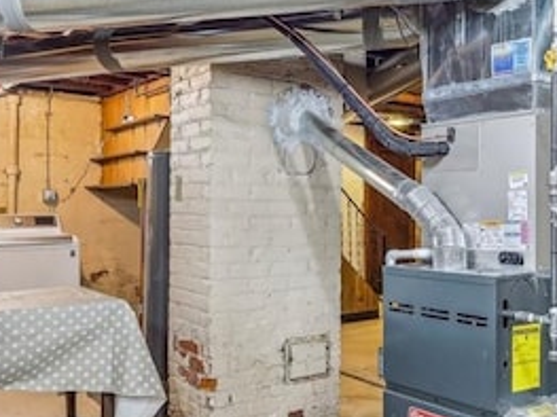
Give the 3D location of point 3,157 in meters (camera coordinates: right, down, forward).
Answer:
(-2.43, -0.45, 5.83)

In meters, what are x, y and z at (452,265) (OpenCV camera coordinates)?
(0.60, 0.20, 2.32)

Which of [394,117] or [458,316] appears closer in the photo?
[458,316]

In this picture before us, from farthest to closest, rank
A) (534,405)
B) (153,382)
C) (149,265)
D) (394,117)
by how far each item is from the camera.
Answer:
(394,117), (149,265), (153,382), (534,405)

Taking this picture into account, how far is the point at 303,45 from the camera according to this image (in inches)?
107

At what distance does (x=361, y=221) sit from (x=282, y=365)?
4145 mm

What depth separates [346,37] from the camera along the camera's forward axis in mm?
2864

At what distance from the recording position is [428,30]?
2.49 m

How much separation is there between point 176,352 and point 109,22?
1.89 m

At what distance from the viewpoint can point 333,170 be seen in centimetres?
367

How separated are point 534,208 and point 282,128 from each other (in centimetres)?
162

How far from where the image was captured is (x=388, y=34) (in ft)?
9.05

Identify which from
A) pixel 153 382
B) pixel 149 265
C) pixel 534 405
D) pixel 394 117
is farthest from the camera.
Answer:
pixel 394 117

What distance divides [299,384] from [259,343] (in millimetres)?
351

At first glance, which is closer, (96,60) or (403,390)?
(403,390)

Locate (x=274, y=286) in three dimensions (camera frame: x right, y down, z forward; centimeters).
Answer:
(-2, 41, 347)

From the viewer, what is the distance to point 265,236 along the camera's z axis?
136 inches

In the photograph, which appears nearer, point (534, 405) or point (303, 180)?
point (534, 405)

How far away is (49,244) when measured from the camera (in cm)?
534

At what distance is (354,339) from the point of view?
6063 millimetres

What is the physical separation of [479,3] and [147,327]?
8.28 feet

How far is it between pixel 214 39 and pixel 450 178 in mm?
1248

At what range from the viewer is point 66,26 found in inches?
91.8
